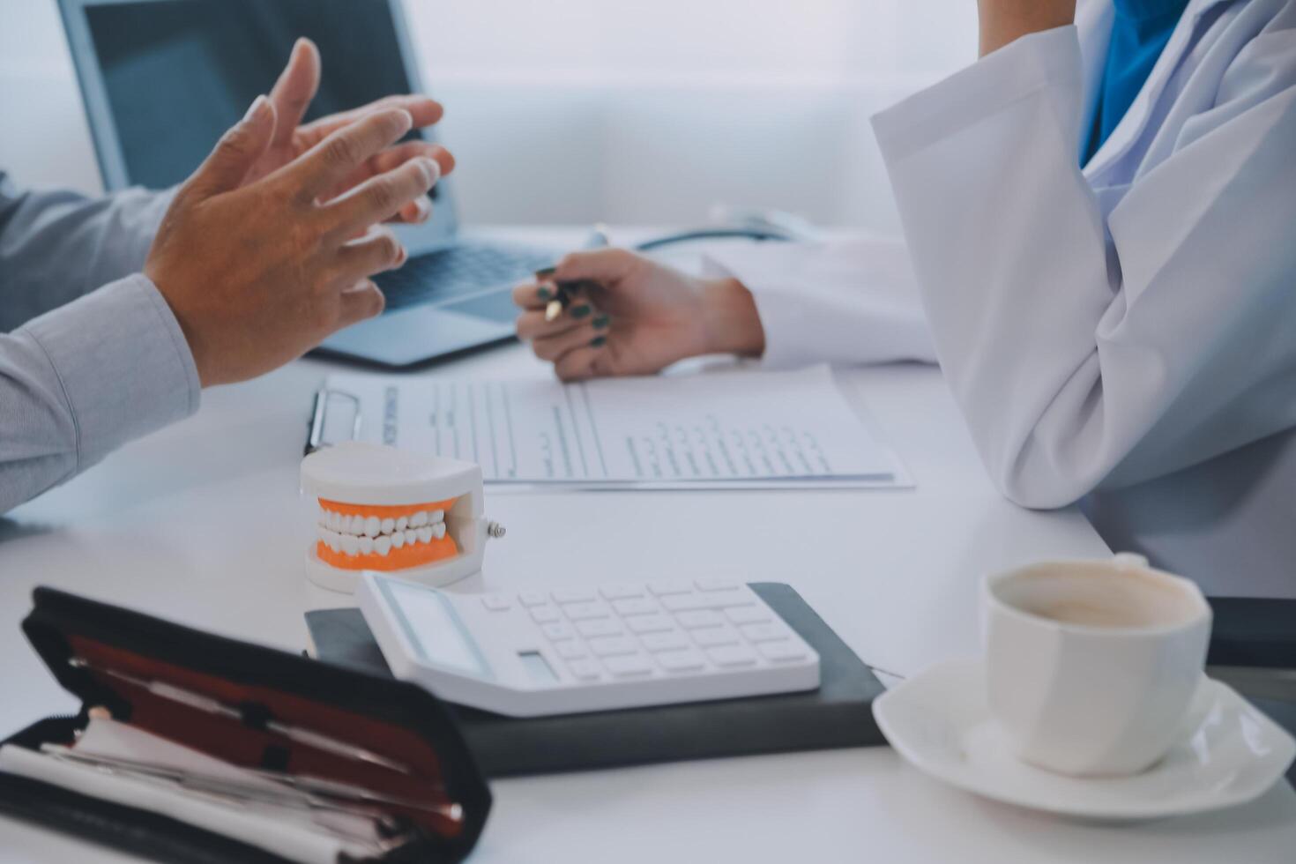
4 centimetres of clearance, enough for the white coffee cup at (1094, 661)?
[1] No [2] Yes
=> [1] No
